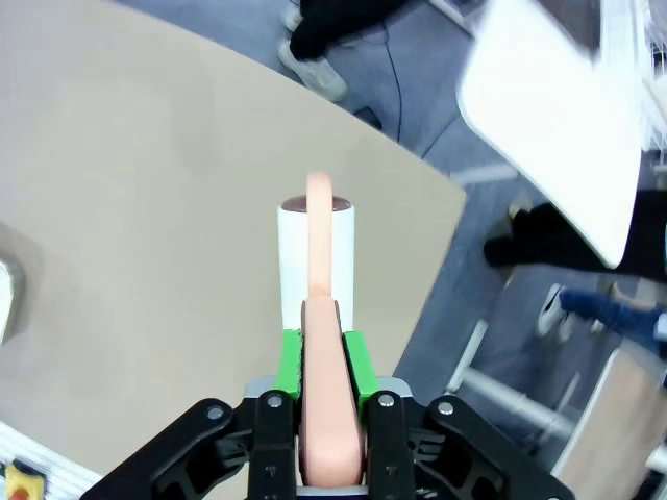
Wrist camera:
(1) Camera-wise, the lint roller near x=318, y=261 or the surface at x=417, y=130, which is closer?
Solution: lint roller near x=318, y=261
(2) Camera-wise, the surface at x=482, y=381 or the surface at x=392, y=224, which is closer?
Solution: surface at x=392, y=224
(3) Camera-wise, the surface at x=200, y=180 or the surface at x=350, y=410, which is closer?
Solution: surface at x=350, y=410
